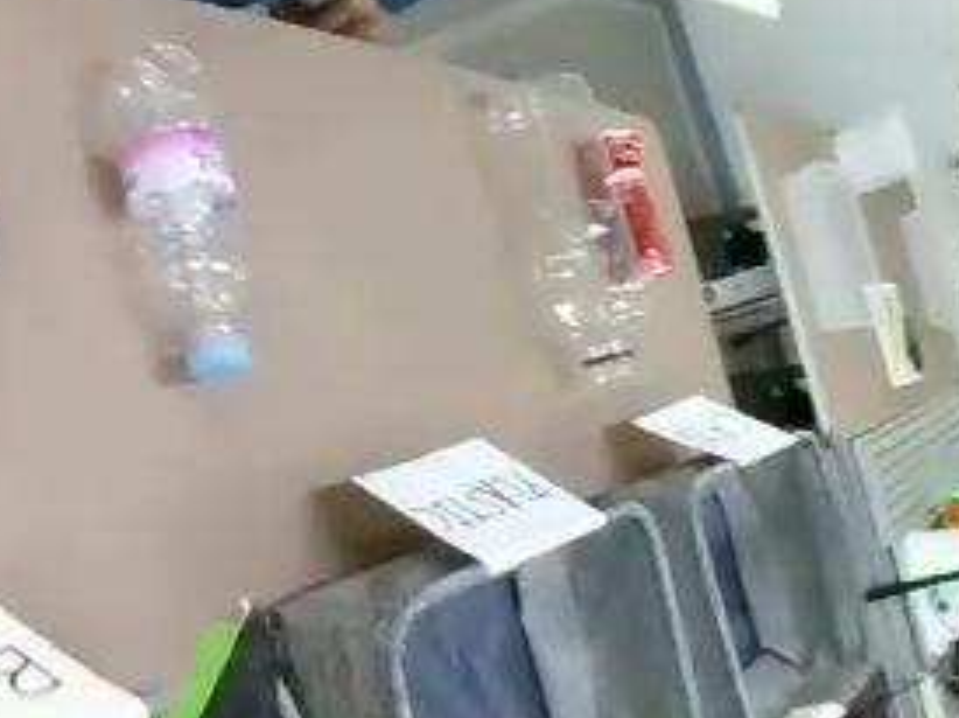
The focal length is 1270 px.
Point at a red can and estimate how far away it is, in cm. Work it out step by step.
Position in the image: (614, 159)
Endpoints: (604, 131), (641, 277)
Size in pixels = sqrt((641 - 604)^2 + (277 - 131)^2) = 151 px
Actual size: about 12.9 cm
Distance = focal length * actual size / size in pixels = 1270 * 12.9 / 151 = 108.5 cm
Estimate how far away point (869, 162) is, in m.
2.58
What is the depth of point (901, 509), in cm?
215.5
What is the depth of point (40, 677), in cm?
44.5
